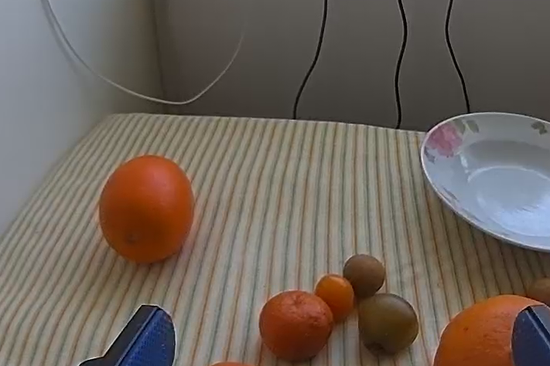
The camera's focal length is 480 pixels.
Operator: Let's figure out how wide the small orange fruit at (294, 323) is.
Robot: 3.9 cm
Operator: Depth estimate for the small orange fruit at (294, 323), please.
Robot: 23.7 cm
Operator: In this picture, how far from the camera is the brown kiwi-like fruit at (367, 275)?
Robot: 28.2 cm
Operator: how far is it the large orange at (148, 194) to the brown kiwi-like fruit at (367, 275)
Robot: 14.2 cm
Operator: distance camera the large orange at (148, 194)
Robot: 27.4 cm
